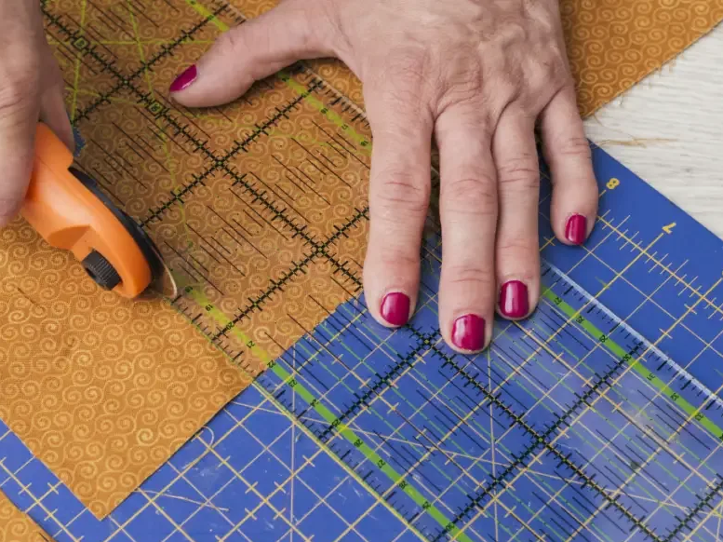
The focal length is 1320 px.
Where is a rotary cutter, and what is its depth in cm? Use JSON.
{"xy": [89, 223], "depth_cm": 40.7}
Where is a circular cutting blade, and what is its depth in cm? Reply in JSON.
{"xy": [139, 237], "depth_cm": 41.7}
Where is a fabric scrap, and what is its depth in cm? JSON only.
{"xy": [77, 363], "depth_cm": 44.0}
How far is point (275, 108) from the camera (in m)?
0.484
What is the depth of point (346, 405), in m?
0.434
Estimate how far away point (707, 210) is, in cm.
46.5
